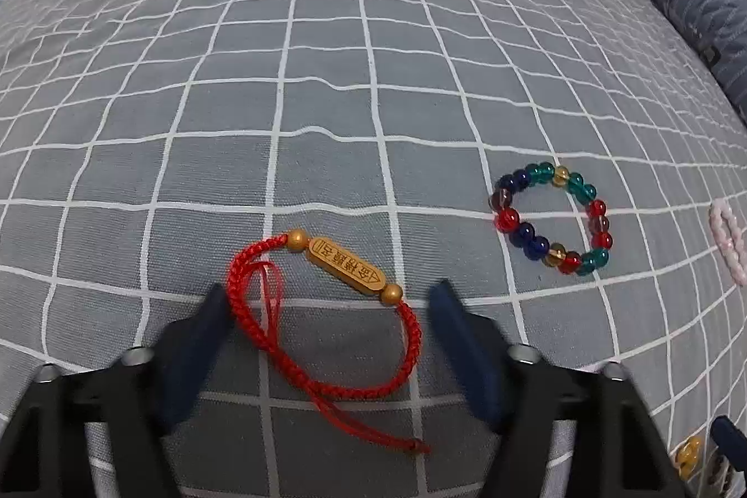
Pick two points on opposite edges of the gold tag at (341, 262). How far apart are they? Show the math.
Real span ≈ 3.0 cm
Edges: (309, 243), (382, 288)
Span in the image = √((382 - 309)² + (288 - 243)²) = 86 px
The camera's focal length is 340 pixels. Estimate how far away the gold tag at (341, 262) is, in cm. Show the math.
Distance from the camera = focal length · real span / span in the image = 340 · 3.0 / 86 = 11.9 cm
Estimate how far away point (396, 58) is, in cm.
18.5
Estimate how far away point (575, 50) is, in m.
0.22
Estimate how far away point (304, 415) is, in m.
0.10
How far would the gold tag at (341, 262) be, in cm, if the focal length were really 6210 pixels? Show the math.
Distance from the camera = focal length · real span / span in the image = 6210 · 3.0 / 86 = 216.6 cm
